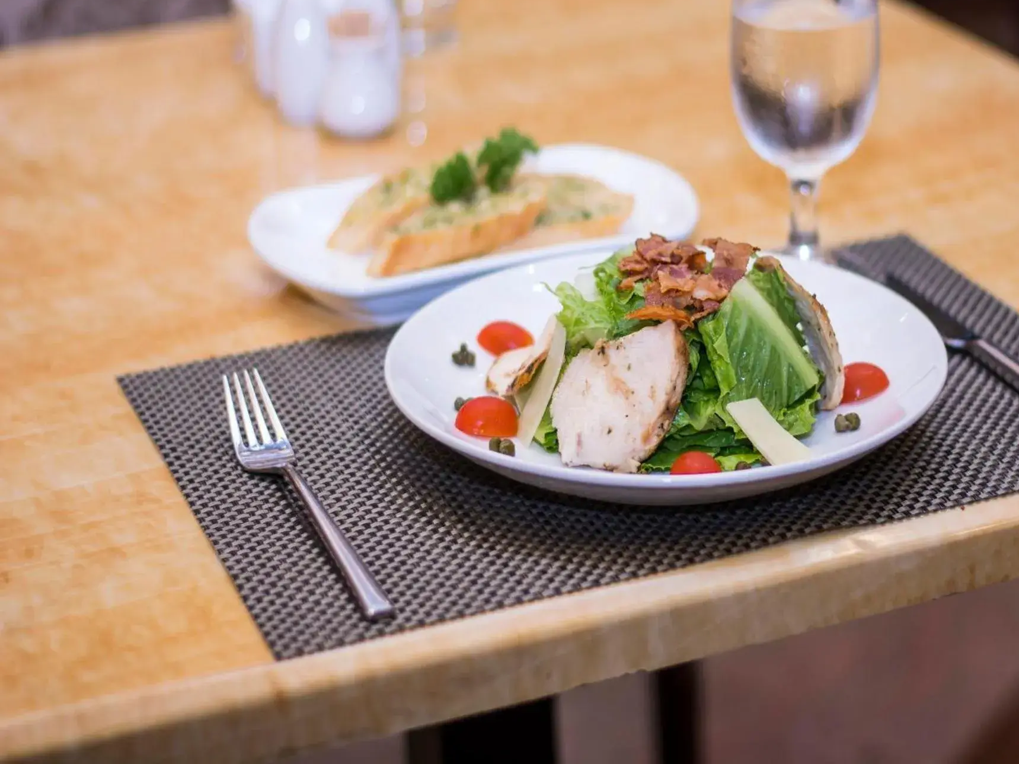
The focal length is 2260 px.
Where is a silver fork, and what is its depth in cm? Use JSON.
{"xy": [313, 507], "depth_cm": 97.3}
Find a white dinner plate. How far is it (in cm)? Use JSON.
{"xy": [529, 307], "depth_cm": 112.5}
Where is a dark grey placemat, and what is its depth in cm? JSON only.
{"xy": [558, 536], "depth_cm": 95.9}
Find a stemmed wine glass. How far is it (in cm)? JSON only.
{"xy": [805, 58], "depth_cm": 114.0}
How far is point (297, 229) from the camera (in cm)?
124.8
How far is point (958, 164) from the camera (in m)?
1.370
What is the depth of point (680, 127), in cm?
145.6
